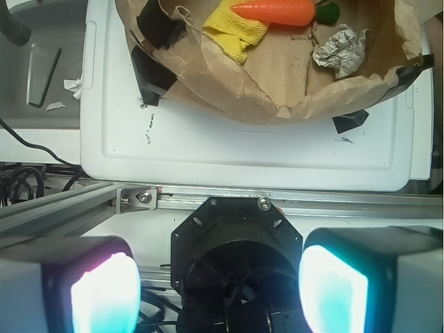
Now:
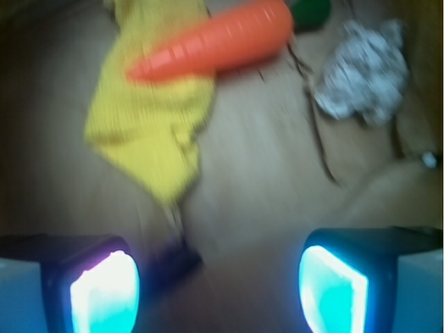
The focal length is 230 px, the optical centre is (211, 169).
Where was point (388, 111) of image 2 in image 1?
[346, 71]
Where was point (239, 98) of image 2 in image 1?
[276, 43]
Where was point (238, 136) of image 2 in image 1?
[268, 61]
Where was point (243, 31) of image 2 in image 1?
[288, 8]
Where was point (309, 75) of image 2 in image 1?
[316, 45]
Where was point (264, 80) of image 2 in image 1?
[292, 40]
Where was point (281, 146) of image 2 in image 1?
[287, 74]
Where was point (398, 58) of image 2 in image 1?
[360, 46]
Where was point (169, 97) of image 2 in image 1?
[244, 25]
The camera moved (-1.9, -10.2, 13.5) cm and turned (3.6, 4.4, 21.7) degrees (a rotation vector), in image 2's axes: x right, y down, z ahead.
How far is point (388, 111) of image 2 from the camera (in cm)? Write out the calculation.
In image 1: (346, 71)
Lens distortion: too large to triangulate
Estimated depth ≈ 12.3 cm
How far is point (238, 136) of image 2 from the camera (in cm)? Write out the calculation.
In image 1: (268, 61)
Lens distortion: small
Corrected for the turn = (268, 61) rotated by (-3.6, -4.4, -21.7) degrees = (209, 69)
Shift in y = 69 - 136 = -67 px
Pixels from centre = 69 - 169 = -100 px
Depth = (focal length * move down - pixels from centre * move ahead) / shift = (230 * (-10.2) - (-100) * 13.5) / (-67) = (-2346 - (-1350)) / (-67) = -996 / (-67) = 14.9 cm
